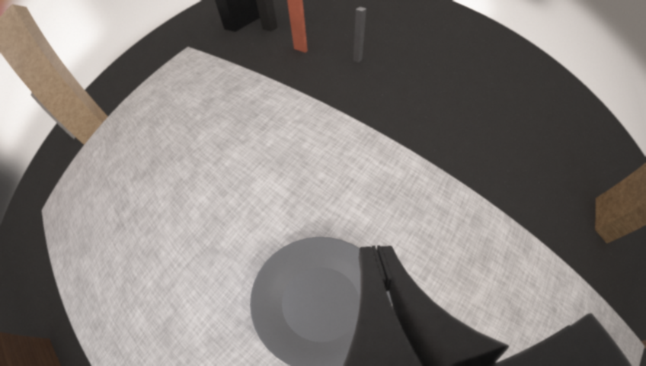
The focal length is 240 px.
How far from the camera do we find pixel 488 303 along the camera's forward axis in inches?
10.86

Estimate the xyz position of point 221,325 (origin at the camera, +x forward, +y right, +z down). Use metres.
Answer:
(0.283, -0.149, 0.209)

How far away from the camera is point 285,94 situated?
47.7 cm

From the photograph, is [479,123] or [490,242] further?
[479,123]

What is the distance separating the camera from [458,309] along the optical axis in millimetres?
279

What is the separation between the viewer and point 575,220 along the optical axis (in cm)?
108.9

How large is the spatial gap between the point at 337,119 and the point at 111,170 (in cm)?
54.9

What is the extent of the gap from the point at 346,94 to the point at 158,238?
1544 millimetres

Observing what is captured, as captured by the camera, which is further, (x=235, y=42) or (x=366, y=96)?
(x=235, y=42)

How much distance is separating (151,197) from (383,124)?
139.0 cm

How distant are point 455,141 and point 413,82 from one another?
1.982 feet

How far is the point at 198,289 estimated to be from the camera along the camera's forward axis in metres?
0.31

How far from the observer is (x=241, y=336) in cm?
27.7

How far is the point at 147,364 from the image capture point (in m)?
0.24

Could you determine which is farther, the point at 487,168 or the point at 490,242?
the point at 487,168

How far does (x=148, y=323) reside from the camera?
0.28 m

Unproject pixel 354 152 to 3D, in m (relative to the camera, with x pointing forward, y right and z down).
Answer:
(0.404, 0.054, -0.052)
